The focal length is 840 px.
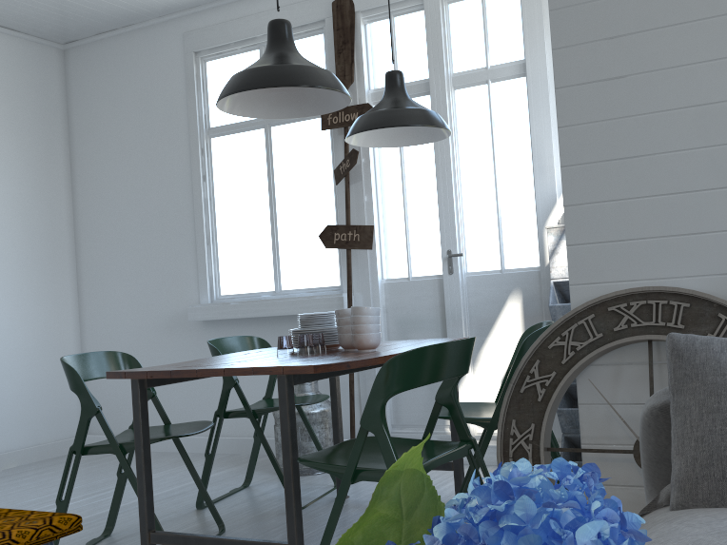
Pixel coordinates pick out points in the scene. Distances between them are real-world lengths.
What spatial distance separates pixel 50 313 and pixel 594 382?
5.71 metres

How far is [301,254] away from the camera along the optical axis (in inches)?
261

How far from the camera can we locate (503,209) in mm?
5786

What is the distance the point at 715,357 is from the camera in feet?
7.67

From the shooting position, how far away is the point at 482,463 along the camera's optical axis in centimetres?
333

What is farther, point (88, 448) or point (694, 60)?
point (88, 448)

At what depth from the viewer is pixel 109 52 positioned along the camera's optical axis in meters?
7.57

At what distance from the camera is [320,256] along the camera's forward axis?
655cm

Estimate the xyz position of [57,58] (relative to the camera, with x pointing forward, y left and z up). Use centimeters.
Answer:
(780, 276, 193)

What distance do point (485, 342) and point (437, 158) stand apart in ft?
4.41

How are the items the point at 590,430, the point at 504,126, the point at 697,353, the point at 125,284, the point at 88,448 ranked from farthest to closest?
the point at 125,284 > the point at 504,126 > the point at 88,448 > the point at 590,430 > the point at 697,353

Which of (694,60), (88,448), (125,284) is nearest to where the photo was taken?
(694,60)

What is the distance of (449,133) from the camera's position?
516 centimetres

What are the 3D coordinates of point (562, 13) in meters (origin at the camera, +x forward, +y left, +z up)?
(3.12, -0.75, 0.97)

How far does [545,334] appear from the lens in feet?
10.1

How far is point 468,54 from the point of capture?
19.4ft

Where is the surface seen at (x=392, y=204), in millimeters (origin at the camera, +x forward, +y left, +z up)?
(6226, -216, 499)

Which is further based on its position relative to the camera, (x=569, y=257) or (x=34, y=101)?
(x=34, y=101)

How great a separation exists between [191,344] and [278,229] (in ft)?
4.15

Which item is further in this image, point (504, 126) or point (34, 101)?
point (34, 101)

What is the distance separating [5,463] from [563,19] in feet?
19.3

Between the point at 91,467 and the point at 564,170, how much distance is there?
16.5 feet

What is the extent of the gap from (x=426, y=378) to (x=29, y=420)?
535 centimetres
